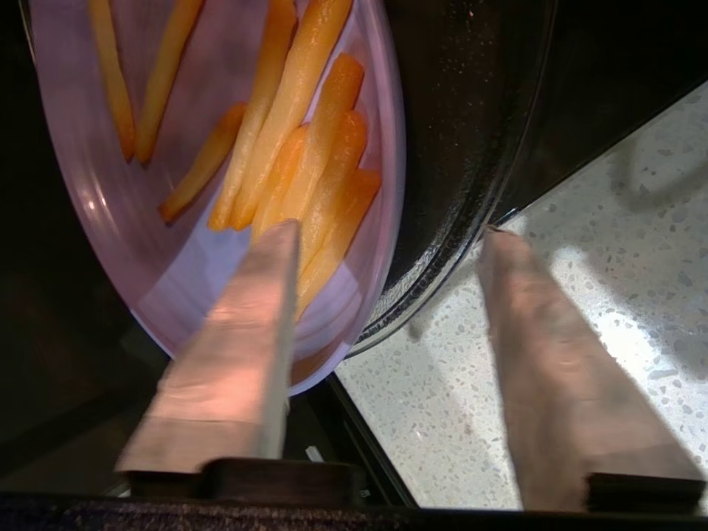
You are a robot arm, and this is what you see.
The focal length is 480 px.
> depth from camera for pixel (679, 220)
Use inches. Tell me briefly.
The camera sees pixel (679, 220) at a depth of 6.0 inches.
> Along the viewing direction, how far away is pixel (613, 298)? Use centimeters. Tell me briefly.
From the viewpoint of this photo, pixel (613, 298) is 17.2 centimeters away.
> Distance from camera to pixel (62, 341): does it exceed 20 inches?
No.
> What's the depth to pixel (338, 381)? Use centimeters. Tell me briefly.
Seen from the camera, pixel (338, 381) lies at a depth of 28.3 centimeters.
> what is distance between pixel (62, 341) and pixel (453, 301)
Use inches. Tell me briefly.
The distance of pixel (62, 341) from pixel (453, 301) is about 9.1 inches.
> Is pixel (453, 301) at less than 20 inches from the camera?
Yes.
